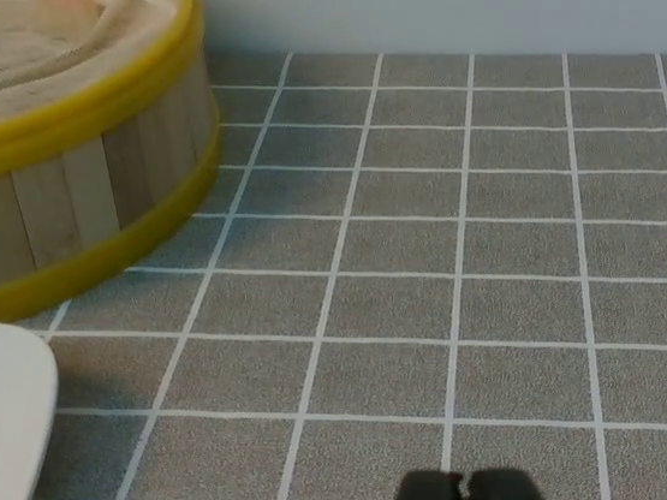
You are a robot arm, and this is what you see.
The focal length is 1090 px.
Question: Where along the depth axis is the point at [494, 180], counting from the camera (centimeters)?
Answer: Roughly 46.5 cm

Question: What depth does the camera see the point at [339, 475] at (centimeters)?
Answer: Roughly 32.9 cm

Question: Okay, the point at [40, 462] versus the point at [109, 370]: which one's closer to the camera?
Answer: The point at [40, 462]

